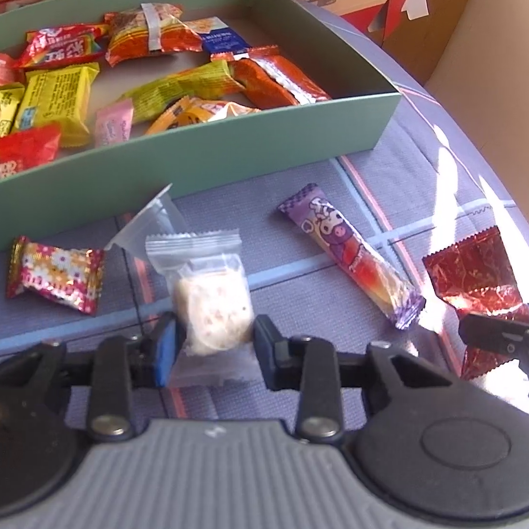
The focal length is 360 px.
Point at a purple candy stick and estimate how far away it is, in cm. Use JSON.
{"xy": [350, 253], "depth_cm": 19.8}
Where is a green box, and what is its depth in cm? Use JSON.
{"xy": [133, 157], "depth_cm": 17.6}
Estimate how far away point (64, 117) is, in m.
0.219
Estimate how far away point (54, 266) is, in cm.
17.7
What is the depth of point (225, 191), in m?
0.228
